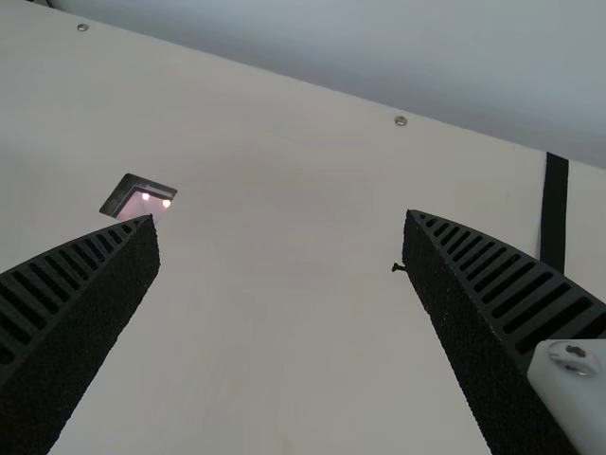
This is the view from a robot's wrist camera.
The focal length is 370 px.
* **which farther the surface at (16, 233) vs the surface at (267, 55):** The surface at (267, 55).
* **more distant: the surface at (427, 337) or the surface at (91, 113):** The surface at (91, 113).
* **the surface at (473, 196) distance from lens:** 391 millimeters.
